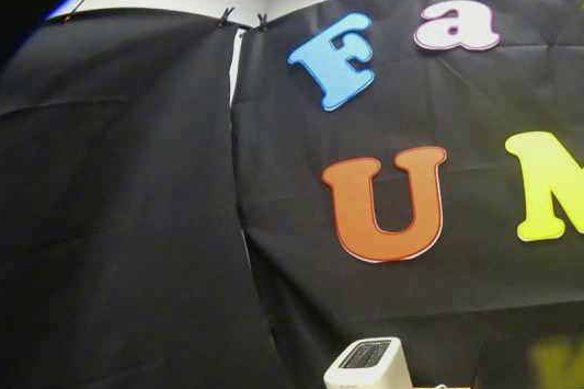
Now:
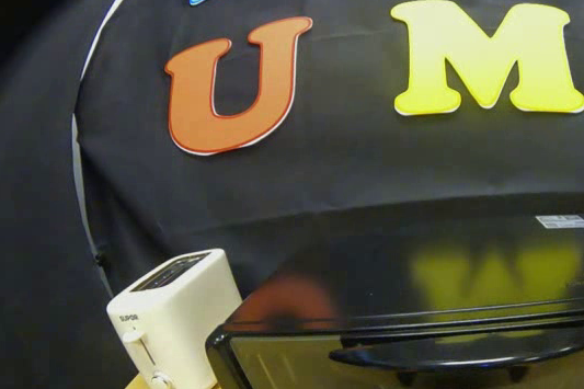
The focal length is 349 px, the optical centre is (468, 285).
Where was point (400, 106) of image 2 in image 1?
[521, 234]
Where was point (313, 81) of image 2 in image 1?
[456, 210]
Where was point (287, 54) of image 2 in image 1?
[432, 183]
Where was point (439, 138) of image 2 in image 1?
[549, 255]
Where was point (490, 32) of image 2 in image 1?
[581, 163]
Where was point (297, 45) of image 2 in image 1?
[438, 175]
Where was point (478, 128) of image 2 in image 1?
[577, 245]
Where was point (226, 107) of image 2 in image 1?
[387, 224]
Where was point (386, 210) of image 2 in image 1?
[516, 310]
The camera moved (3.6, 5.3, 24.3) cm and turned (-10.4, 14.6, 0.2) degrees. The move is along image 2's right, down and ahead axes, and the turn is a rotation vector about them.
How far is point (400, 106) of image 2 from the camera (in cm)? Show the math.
Match in image 1: (521, 234)
Lens distortion: too large to triangulate
Estimated depth: about 46.5 cm
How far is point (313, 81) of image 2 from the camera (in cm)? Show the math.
Match in image 1: (456, 210)
Lens distortion: too large to triangulate
Estimated depth: about 42.4 cm
